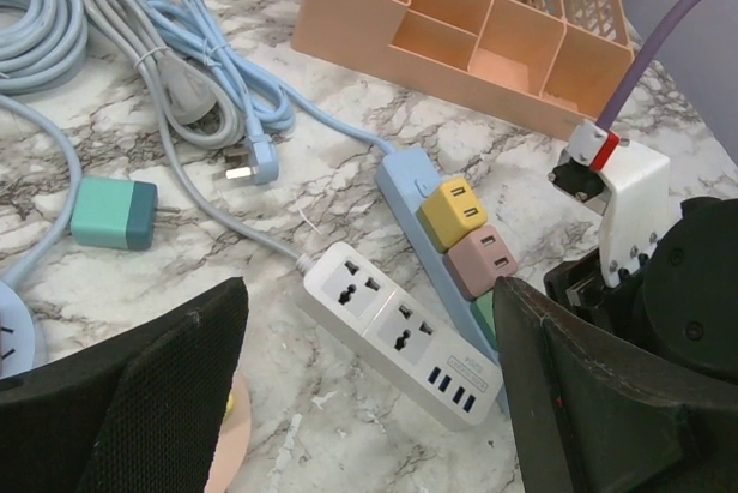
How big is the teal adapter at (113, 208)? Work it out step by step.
Actual size ≈ 4.5 cm
Endpoints: (110, 248), (117, 179)
Size in pixels = √((117 - 110)² + (248 - 179)²) = 69 px
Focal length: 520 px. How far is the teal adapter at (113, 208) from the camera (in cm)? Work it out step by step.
Depth = focal length · actual size / size in pixels = 520 · 4.5 / 69 = 33.9 cm
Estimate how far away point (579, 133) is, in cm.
25.3
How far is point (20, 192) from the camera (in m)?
0.34
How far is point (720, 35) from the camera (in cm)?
67.9
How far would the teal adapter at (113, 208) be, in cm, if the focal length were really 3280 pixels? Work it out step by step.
Depth = focal length · actual size / size in pixels = 3280 · 4.5 / 69 = 213.9 cm
